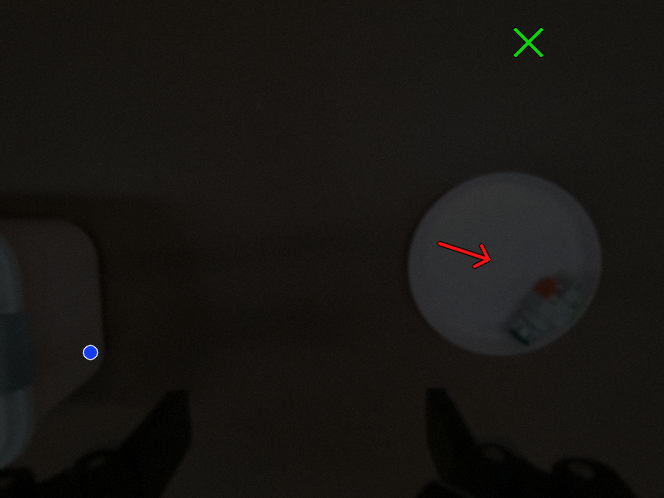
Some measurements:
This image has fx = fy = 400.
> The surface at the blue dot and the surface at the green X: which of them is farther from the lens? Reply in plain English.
Of the surface at the blue dot and the surface at the green X, the more distant from the viewpoint is the surface at the blue dot.
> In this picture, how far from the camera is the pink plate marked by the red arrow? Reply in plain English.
From the viewpoint of this photo, the pink plate marked by the red arrow is 41.4cm away.
